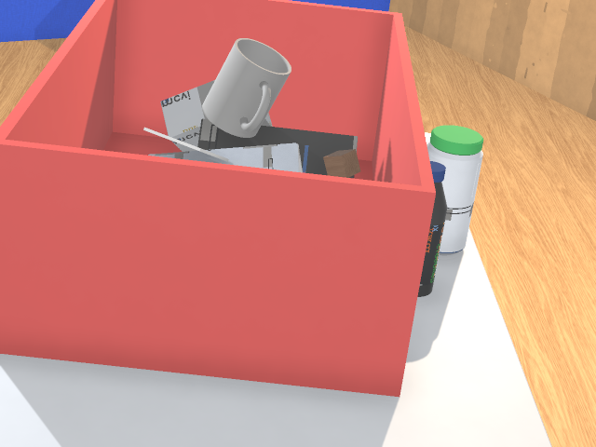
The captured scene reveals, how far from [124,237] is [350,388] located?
26.5 centimetres

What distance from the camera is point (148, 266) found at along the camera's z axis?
104.8 cm

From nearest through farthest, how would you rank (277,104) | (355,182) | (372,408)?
(355,182) < (372,408) < (277,104)

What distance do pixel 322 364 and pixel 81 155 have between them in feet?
1.000

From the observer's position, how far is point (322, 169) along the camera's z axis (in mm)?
1422

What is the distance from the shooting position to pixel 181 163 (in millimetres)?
1004

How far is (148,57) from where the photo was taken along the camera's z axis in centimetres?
157.2

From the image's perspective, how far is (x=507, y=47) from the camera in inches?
192.93

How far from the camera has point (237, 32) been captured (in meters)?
1.552

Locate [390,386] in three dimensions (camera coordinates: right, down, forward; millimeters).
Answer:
(90, 158, 1096)

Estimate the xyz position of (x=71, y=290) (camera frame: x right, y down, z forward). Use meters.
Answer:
(-0.213, 0.063, 1.061)

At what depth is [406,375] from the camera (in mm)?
1137

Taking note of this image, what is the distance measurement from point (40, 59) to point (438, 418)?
368.6cm

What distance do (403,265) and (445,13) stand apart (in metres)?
4.340

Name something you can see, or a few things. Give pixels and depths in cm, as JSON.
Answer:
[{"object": "mug", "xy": [246, 88], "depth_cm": 135.0}]

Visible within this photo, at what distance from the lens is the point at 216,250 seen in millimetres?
1038

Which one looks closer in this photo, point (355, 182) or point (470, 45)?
point (355, 182)

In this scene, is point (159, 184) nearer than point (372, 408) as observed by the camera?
Yes
